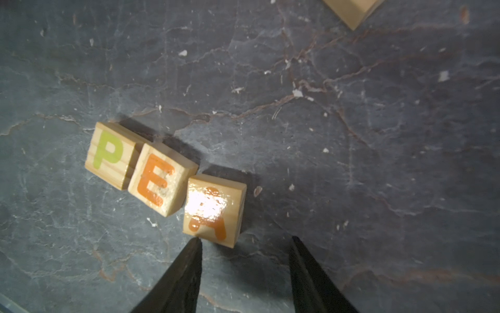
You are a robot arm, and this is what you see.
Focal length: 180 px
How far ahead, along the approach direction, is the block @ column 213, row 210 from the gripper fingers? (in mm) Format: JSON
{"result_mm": 7}

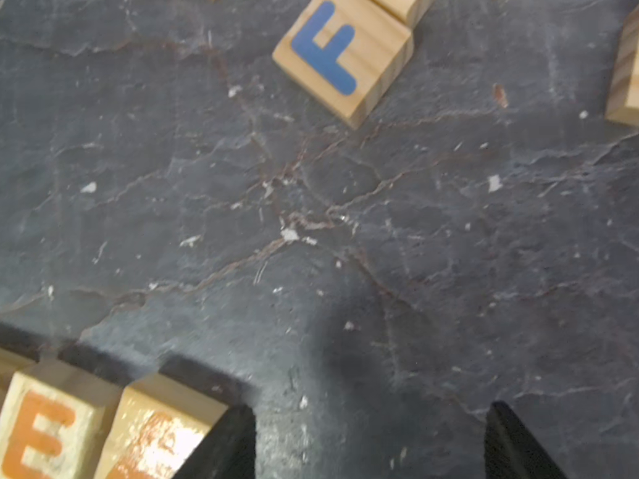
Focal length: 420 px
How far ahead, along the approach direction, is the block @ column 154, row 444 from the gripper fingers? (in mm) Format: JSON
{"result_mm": 12}

